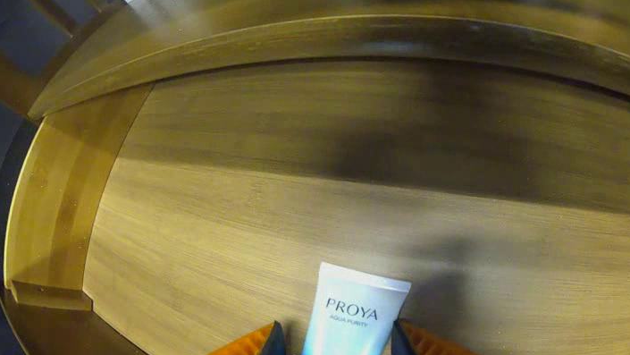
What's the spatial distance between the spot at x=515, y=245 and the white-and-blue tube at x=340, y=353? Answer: about 119 mm
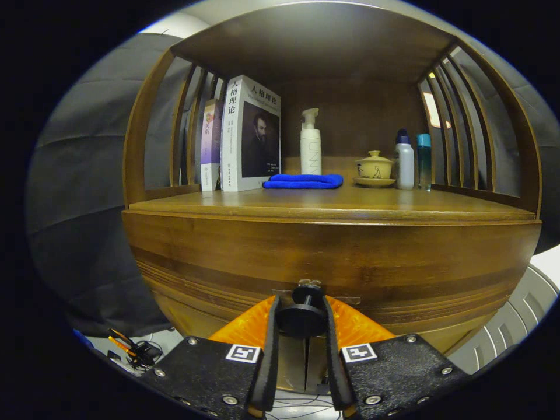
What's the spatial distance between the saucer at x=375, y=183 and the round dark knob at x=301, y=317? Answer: about 311 mm
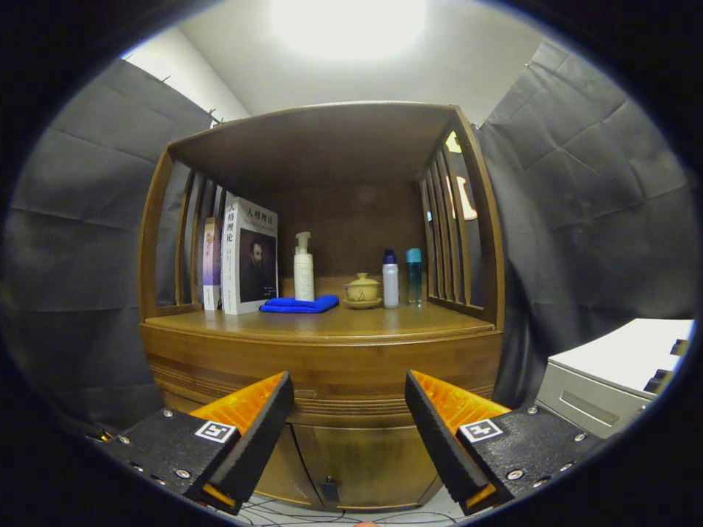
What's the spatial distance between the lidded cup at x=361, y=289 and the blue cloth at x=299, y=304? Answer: about 133 mm
